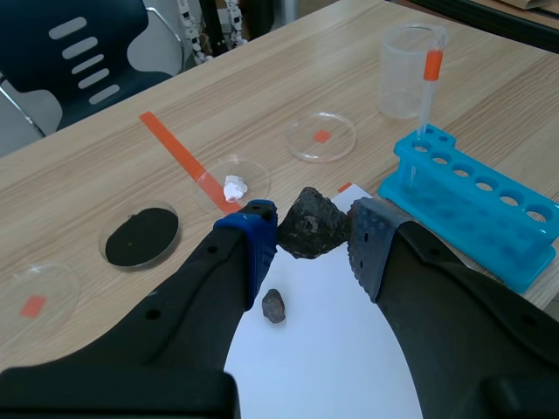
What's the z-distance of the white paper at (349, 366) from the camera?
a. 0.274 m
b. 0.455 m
a. 0.274 m
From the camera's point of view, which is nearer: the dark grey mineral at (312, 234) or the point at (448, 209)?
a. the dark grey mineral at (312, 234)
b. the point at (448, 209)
a. the dark grey mineral at (312, 234)
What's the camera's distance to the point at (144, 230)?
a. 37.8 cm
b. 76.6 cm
a. 37.8 cm
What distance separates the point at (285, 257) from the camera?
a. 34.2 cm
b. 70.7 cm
a. 34.2 cm
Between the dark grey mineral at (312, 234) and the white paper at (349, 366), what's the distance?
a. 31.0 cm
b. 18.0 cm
b. 18.0 cm
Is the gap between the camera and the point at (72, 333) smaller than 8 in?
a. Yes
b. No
b. No
